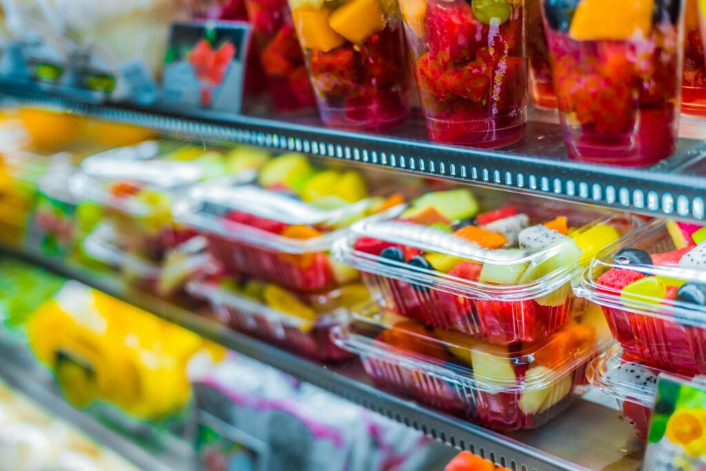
Before I pick it up, is the stacked fruit container at pixel <478, 305> wider than 33 centimetres?
=> No.
Give me the longest visible dimension of the plastic container lid at pixel <511, 258>. [centimetres]
=> 16.7 centimetres end to end.
Distance of the orange fruit piece at pixel <565, 345> relative to the hinged plastic lid at pixel <474, 352> in centimetres?
=> Best guess: 5.0 centimetres.
